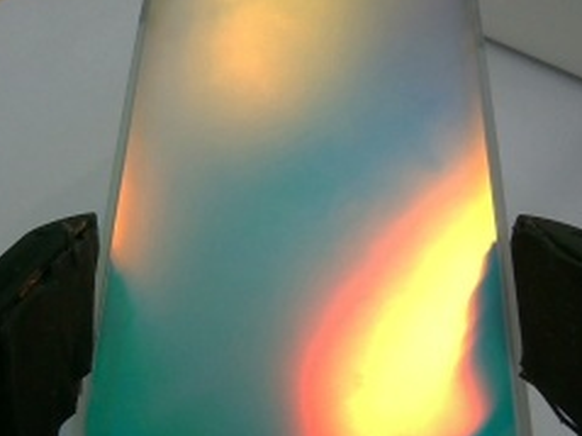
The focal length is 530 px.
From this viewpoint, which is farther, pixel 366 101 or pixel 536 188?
pixel 536 188

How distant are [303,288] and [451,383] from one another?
2.8 cm

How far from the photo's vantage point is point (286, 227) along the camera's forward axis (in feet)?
0.29

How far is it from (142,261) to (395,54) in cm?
6.2

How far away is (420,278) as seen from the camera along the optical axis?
0.290ft

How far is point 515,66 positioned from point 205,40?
219 mm

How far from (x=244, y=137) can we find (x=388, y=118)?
2.7 centimetres

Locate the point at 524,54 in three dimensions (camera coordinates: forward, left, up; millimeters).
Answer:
(277, -117, 82)

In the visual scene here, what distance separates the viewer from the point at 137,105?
0.319 feet

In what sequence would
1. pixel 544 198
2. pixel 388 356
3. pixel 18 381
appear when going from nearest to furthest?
pixel 18 381 < pixel 388 356 < pixel 544 198

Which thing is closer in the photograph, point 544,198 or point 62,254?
point 62,254

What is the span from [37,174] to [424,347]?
211 millimetres

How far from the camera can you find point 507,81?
0.885 feet

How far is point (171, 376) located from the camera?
0.08 meters

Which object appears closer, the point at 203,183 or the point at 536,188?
the point at 203,183

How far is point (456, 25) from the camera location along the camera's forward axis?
0.11m

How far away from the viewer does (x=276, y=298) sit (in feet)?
0.28

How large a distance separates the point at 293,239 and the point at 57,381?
4.2cm

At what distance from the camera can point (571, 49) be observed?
25.7 centimetres

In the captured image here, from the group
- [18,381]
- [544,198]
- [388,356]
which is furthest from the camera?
[544,198]

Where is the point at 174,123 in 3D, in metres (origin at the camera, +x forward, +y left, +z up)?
(0.096, 0.021, 0.017)

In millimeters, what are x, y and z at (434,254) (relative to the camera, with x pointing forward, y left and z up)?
(89, -24, -6)

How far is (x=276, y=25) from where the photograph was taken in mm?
105
